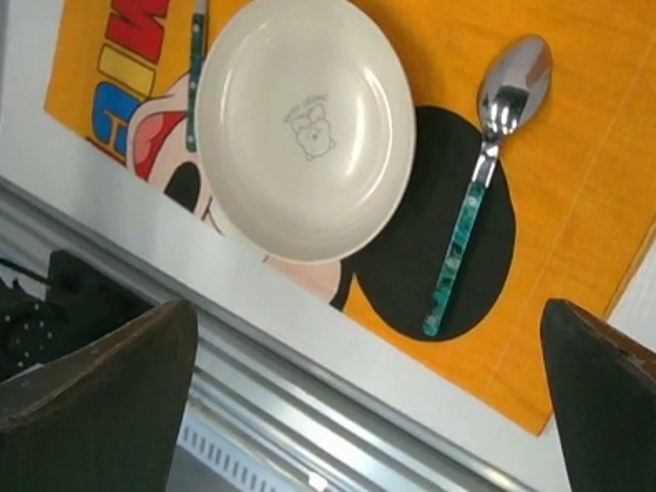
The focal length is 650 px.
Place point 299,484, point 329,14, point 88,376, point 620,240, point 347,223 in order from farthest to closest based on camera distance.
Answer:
point 299,484, point 347,223, point 329,14, point 620,240, point 88,376

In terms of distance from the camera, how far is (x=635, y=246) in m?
0.373

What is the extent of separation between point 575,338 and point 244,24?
16.67 inches

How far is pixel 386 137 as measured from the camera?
451 millimetres

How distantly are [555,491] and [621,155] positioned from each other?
229 mm

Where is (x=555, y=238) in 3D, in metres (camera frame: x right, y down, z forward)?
(0.144, -0.005, 0.401)

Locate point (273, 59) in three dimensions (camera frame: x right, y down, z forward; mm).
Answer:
(-41, -143, 498)

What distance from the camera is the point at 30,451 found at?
0.271ft

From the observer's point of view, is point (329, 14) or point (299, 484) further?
point (299, 484)

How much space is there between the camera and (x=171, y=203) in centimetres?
60.1

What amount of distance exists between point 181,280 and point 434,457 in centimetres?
27.8

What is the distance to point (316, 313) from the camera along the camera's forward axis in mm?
526

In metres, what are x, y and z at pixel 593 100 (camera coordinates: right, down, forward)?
(0.159, -0.087, 0.373)

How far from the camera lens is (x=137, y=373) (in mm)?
116

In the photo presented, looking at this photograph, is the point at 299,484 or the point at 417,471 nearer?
the point at 417,471

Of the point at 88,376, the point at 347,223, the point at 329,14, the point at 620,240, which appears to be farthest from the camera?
the point at 347,223

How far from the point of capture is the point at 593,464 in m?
0.113

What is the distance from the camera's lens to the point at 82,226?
27.02 inches

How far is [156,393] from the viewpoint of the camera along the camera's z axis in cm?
12.7

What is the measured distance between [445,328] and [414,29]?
20.8 centimetres

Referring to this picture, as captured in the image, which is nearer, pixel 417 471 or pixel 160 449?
pixel 160 449

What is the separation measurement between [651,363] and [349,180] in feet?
1.271

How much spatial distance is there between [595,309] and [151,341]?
33.7 centimetres
